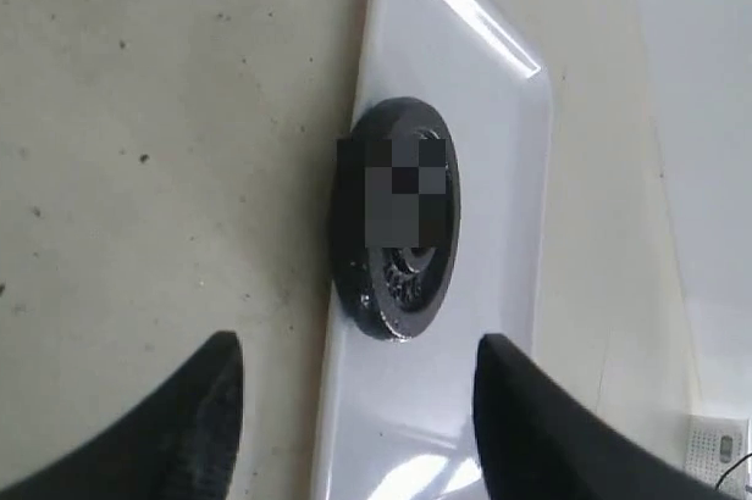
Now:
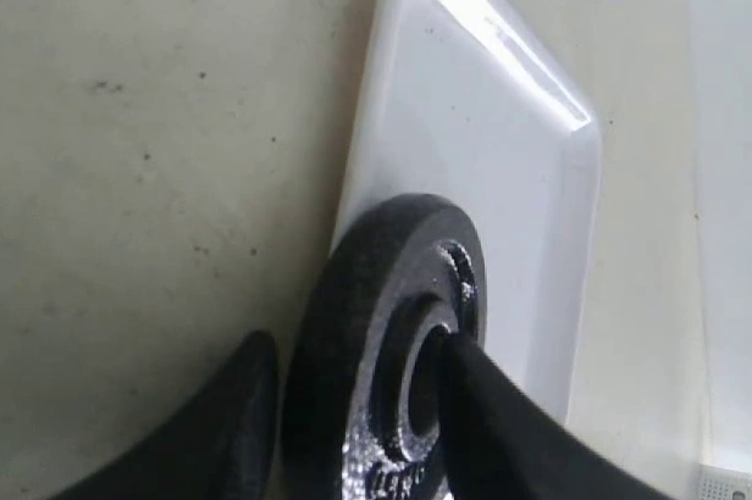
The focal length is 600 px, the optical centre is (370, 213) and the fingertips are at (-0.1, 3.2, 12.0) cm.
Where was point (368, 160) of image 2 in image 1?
[370, 75]
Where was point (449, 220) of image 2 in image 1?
[424, 113]
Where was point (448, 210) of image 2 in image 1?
[423, 107]
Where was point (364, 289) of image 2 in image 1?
[370, 152]
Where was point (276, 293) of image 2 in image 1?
[317, 158]
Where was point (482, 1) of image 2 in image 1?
out of view
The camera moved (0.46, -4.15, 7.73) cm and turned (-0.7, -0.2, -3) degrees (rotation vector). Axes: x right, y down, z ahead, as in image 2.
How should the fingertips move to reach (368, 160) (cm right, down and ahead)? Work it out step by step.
Match in image 1: (370, 75)
Lens distortion: small
With the camera's turn undone = (370, 75) rotated by (0.7, 0.2, 3) degrees = (380, 68)
Disparity in y = 68 - 160 = -92 px
Pixels from centre = 68 - 213 = -145 px
Depth = (focal length * move down - pixels from centre * move ahead) / disparity = (600 * (-4.15) - (-145) * 7.73) / (-92) = (-2490 - (-1120.85)) / (-92) = -1369.15 / (-92) = 14.9 cm
Right of the camera = (x - centre x) * depth / focal length = (368 - 370) * 14.9 / 600 = 0.0 cm
Down from the camera = (y - centre y) * depth / focal length = (160 - 213) * 14.9 / 600 = -1.3 cm
From the fingertips = (right, down, depth) - fingertips = (0.0, -1.3, 14.9) - (-0.1, 3.2, 12.0) = (0.1, -4.5, 2.9) cm
Is that point where the fingertips would close? no
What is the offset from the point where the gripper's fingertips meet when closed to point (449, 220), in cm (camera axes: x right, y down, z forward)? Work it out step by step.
Match in image 1: (424, 113)
Lens distortion: small
With the camera's turn undone = (424, 113) rotated by (0.7, 0.2, 3) degrees = (432, 108)
Disparity in y = 108 - 220 = -112 px
Pixels from centre = 108 - 213 = -105 px
Depth = (focal length * move down - pixels from centre * move ahead) / disparity = (600 * (-4.15) - (-105) * 7.73) / (-112) = (-2490 - (-811.65)) / (-112) = -1678.35 / (-112) = 15.0 cm
Right of the camera = (x - centre x) * depth / focal length = (449 - 370) * 15.0 / 600 = 2.0 cm
Down from the camera = (y - centre y) * depth / focal length = (220 - 213) * 15.0 / 600 = 0.2 cm
From the fingertips = (right, down, depth) - fingertips = (2.0, 0.2, 15.0) - (-0.1, 3.2, 12.0) = (2.1, -3.0, 3.0) cm
Is that point where the fingertips would close? no
